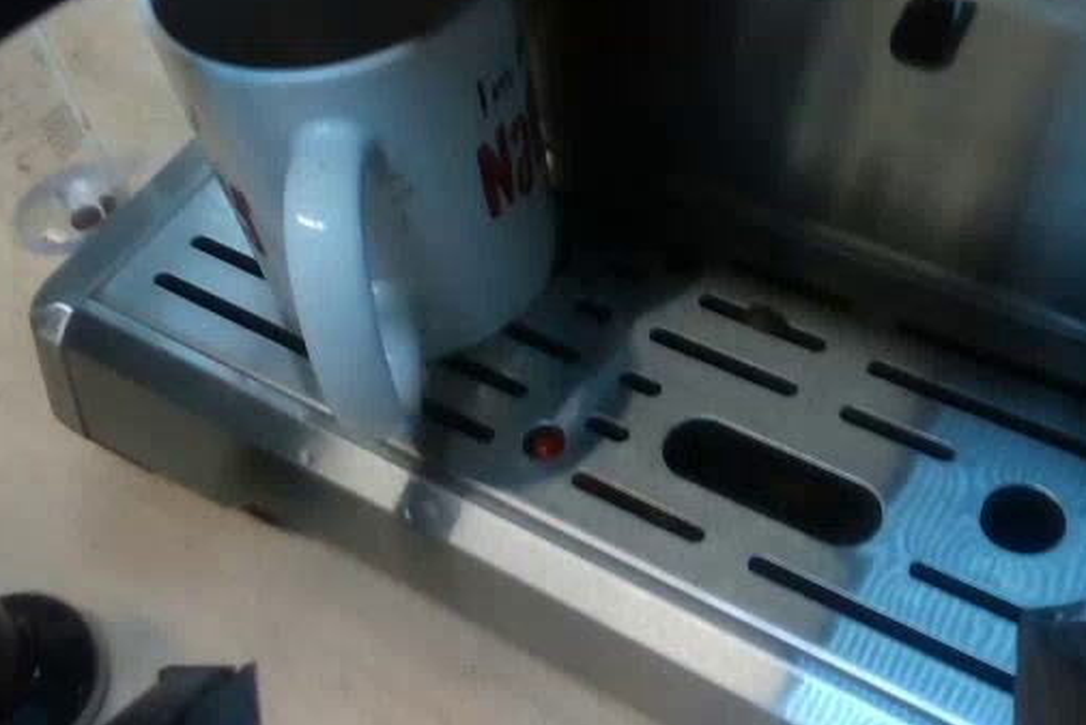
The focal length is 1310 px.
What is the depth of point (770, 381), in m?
0.341
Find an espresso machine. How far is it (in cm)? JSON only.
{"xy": [895, 362], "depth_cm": 33.8}
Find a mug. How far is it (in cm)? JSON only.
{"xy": [308, 119], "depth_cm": 27.6}
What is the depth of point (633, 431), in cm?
33.2
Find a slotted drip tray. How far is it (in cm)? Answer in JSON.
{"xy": [872, 491], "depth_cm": 31.7}
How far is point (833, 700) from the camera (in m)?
0.288
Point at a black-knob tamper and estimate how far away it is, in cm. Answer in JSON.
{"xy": [7, 672], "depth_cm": 34.4}
